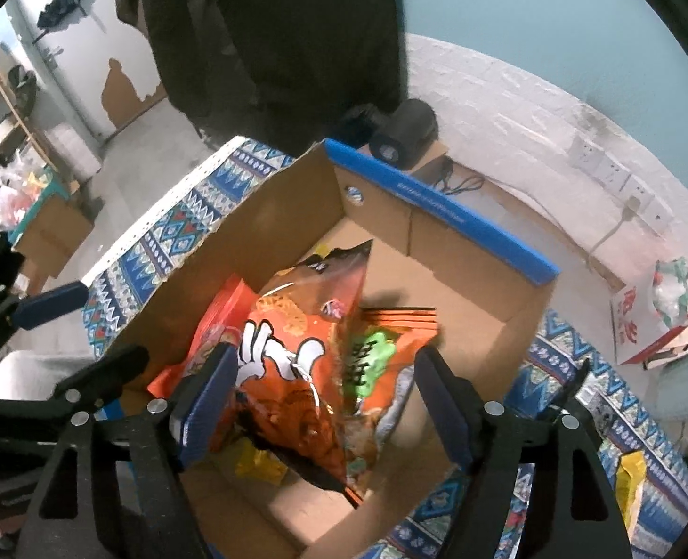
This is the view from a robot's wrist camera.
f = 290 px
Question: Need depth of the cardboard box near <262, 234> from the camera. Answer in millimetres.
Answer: Roughly 244 millimetres

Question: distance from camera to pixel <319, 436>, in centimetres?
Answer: Roughly 13.7 centimetres

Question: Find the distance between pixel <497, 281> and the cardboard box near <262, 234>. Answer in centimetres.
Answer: Roughly 20.2 centimetres

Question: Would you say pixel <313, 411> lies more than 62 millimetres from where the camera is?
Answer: Yes

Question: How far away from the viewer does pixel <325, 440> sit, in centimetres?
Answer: Roughly 13.6 centimetres

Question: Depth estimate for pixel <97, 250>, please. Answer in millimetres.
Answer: Roughly 966 millimetres

